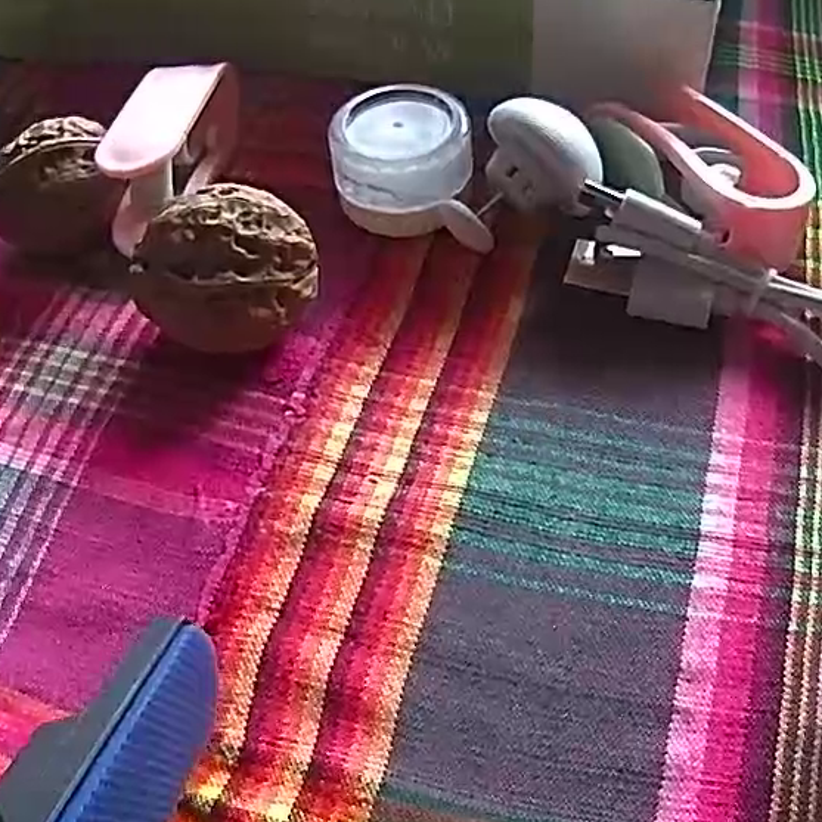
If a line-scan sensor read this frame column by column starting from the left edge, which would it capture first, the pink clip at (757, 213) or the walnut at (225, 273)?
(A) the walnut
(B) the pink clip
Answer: (A)
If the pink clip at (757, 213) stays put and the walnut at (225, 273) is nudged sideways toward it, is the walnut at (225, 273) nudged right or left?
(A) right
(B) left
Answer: (A)
